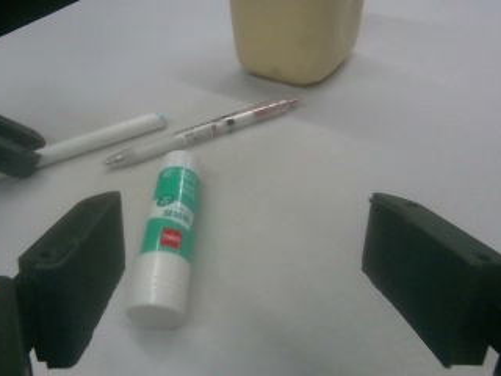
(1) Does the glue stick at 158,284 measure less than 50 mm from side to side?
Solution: yes
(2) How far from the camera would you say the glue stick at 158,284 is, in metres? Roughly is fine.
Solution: I'd say 0.14 m.
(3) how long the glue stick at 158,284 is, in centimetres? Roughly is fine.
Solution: Roughly 10 cm at its longest.
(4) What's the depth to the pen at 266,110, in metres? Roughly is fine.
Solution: I'd say 0.24 m.
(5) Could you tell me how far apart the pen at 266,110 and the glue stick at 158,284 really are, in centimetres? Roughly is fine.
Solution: Around 15 cm, point to point.
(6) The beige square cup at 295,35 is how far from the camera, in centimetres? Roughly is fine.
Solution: 24 cm from the camera.
